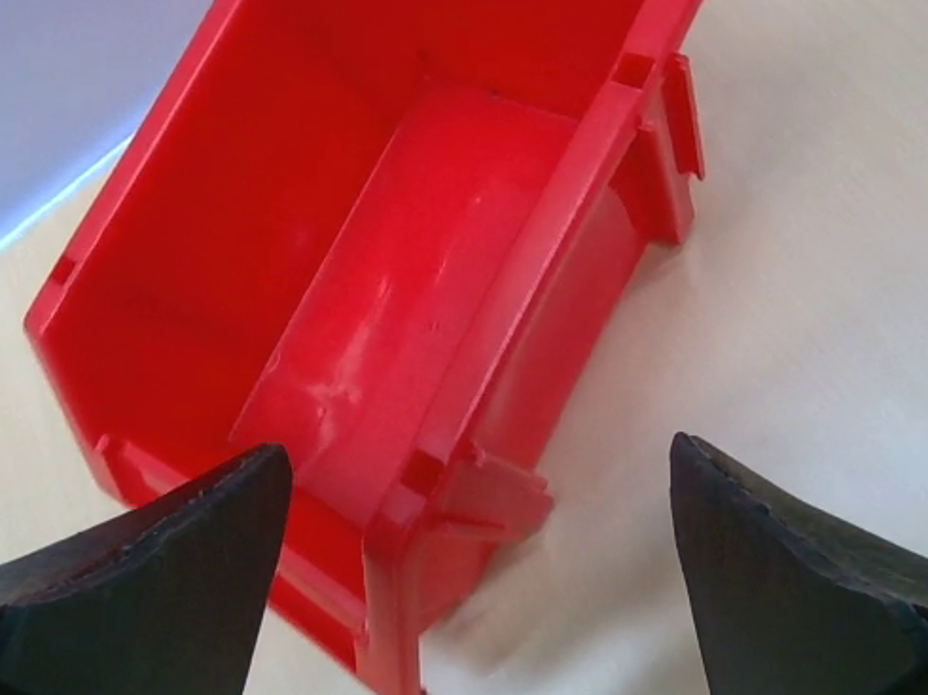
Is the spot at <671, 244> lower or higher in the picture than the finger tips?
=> Higher
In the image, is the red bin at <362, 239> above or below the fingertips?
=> Above
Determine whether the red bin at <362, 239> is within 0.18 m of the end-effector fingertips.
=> Yes
